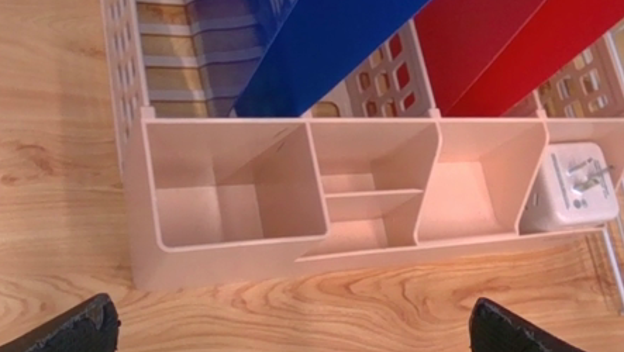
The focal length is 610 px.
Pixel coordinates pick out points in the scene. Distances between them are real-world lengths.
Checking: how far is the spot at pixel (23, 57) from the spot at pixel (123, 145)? 8.3 cm
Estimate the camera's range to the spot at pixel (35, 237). 32.6 cm
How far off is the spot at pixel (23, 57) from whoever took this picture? 36.2 cm
